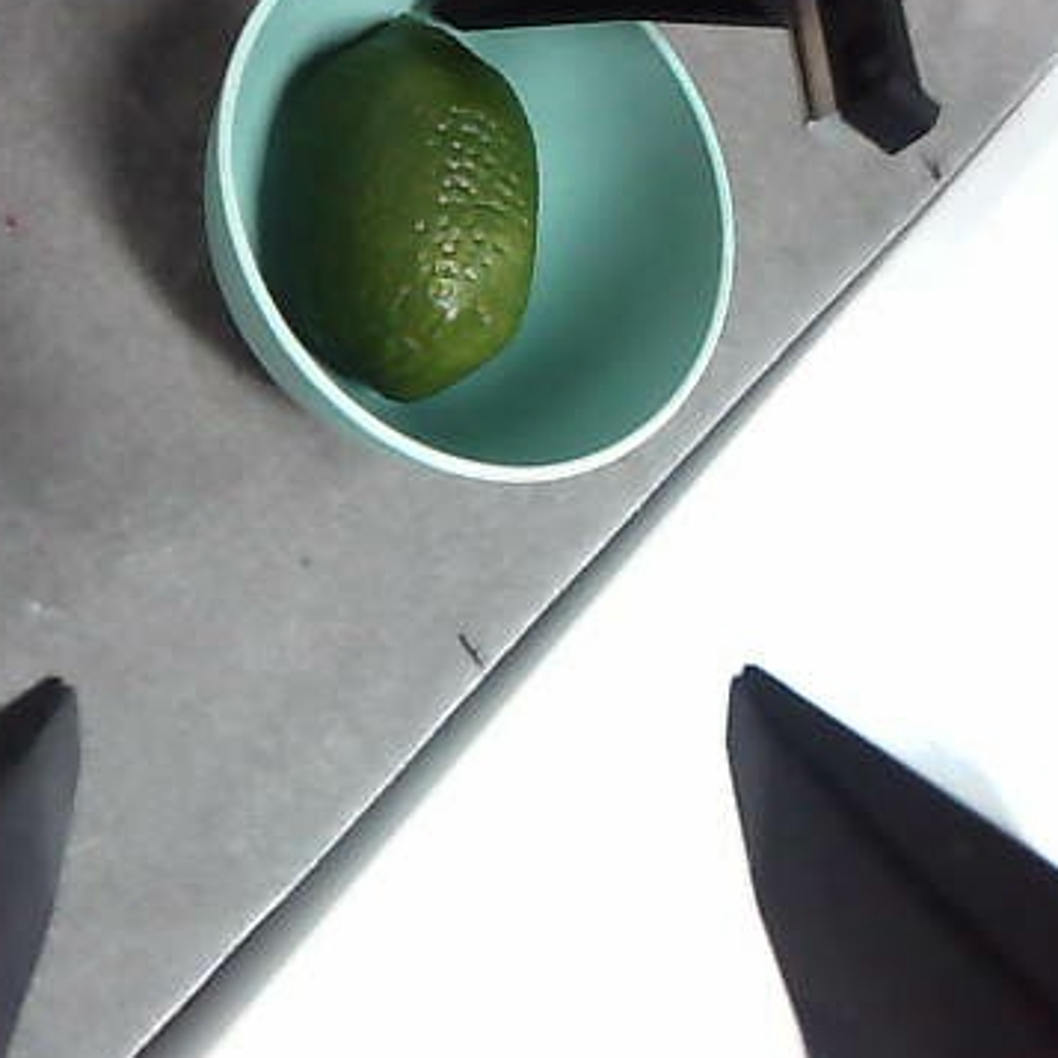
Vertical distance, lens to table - 281 mm
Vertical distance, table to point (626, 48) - 50 mm
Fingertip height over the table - 168 mm
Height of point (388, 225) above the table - 43 mm
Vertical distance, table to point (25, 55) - 0 mm
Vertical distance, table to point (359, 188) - 39 mm
